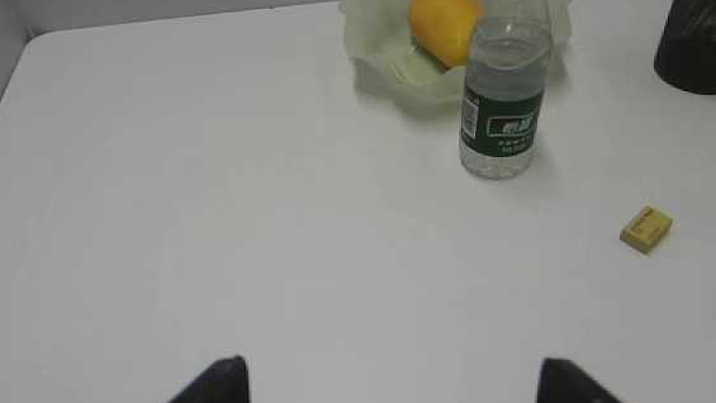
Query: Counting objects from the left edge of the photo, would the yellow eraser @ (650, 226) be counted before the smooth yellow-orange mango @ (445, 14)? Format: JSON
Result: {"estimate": "no"}
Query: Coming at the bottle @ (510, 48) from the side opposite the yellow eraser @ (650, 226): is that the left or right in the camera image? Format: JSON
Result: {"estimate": "left"}
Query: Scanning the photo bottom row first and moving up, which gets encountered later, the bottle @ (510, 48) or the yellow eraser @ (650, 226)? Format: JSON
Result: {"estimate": "the bottle"}
